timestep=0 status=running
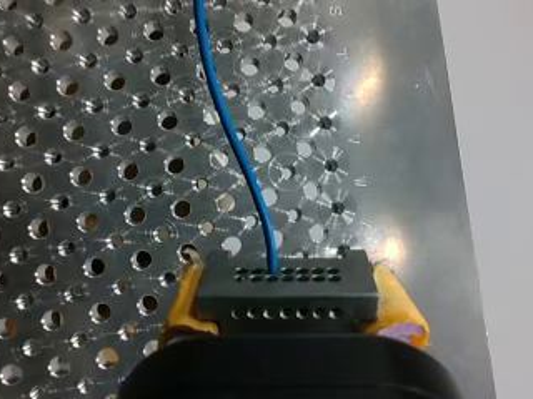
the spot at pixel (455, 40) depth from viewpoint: 9.5 inches
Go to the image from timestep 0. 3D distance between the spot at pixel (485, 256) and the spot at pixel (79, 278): 7.3 inches
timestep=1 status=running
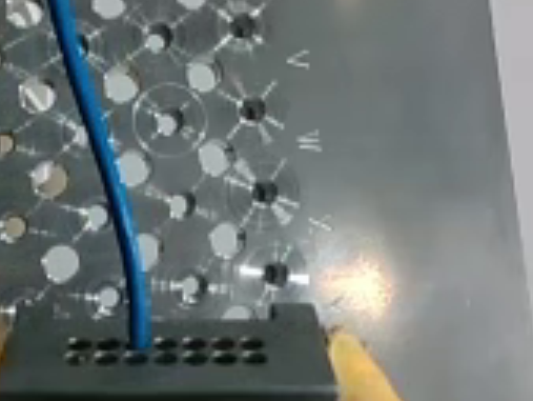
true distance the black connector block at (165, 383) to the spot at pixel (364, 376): 1.0 inches
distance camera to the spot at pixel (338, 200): 9.2 inches
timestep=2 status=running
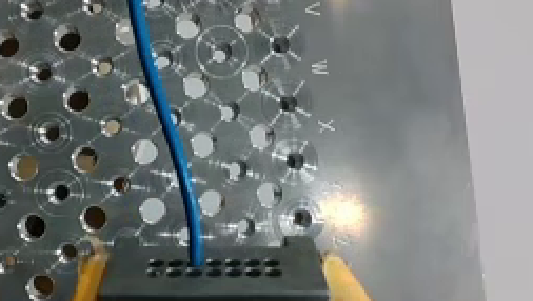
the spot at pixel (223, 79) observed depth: 8.5 inches
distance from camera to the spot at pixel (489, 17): 9.4 inches
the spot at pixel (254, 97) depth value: 8.5 inches
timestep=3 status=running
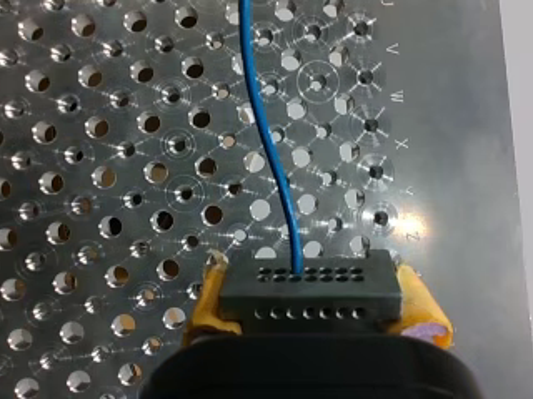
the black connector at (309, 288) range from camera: 4.4 inches
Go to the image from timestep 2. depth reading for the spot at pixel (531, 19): 9.5 inches
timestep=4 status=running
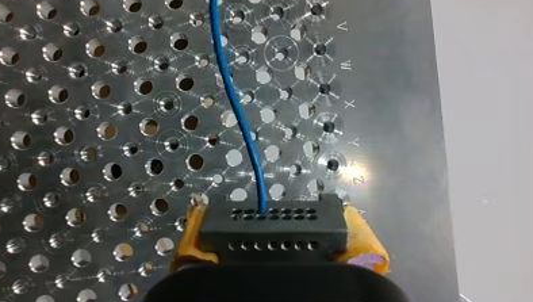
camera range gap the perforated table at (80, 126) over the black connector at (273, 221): 3.4 inches
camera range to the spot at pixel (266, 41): 8.2 inches
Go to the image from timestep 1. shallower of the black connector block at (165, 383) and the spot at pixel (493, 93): The black connector block at (165, 383)
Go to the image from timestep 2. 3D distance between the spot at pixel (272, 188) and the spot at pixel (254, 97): 1.2 inches
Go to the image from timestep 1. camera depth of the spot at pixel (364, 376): 4.5 inches
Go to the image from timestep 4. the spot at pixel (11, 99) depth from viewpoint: 7.7 inches
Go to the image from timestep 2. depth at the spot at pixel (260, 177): 8.5 inches
